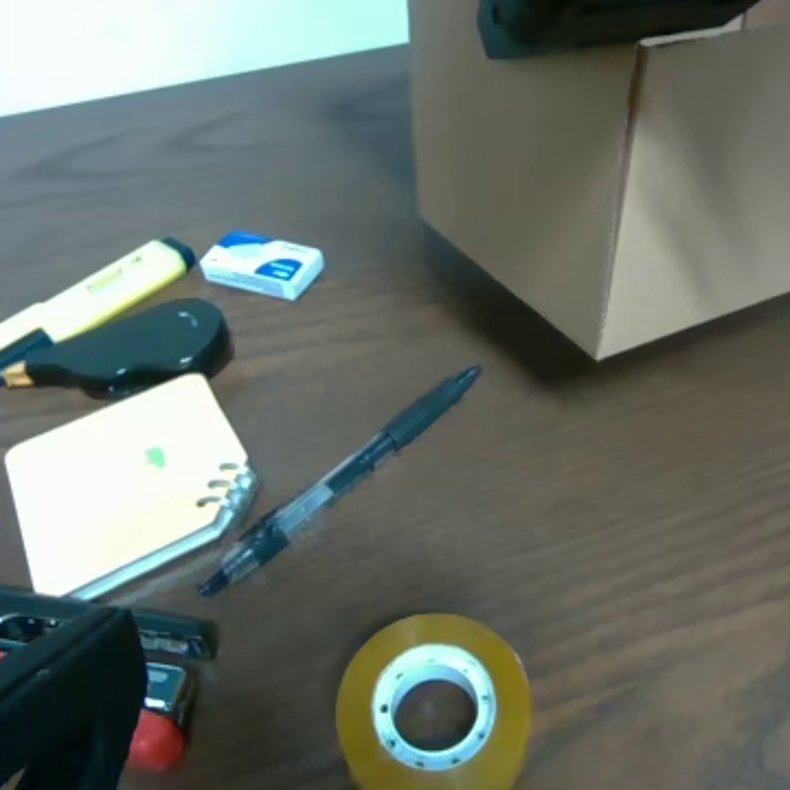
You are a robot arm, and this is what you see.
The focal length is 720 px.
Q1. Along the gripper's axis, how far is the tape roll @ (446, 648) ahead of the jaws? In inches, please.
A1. 3.4 in

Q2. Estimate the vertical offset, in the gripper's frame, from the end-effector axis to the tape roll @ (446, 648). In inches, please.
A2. Down: 3.5 in

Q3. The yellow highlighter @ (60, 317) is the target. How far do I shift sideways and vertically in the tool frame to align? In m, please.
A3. Left: 0.189 m, down: 0.040 m

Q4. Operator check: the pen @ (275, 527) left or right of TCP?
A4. Left

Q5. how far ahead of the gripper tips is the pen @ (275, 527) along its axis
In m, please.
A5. 0.139 m

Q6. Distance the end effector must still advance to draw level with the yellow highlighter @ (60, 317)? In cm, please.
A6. 24.2 cm

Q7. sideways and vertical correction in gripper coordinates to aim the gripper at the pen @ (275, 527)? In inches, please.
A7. Left: 2.7 in, down: 3.3 in

